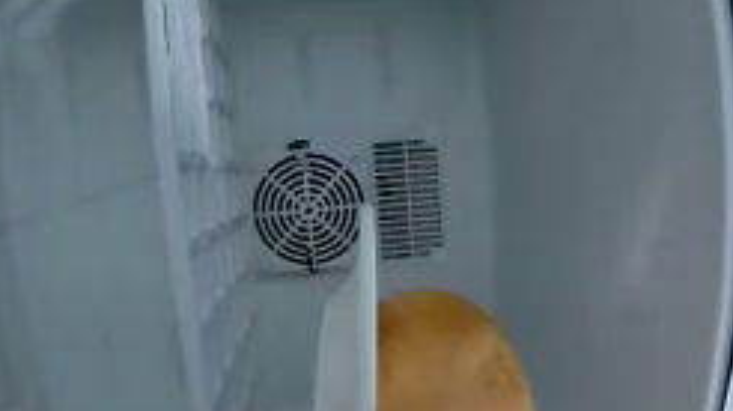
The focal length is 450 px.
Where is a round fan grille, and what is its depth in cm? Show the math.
Position in the image: (311, 201)
Edges: (283, 258), (333, 160)
Span in the image = sqrt((333 - 283)**2 + (258 - 160)**2) = 110 px
Actual span ~ 7.7 cm
Depth = focal length * actual span / span in the image = 450 * 7.7 / 110 = 31.5 cm
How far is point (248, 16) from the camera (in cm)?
29.1
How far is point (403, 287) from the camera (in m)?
0.328
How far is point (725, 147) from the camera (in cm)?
11.6
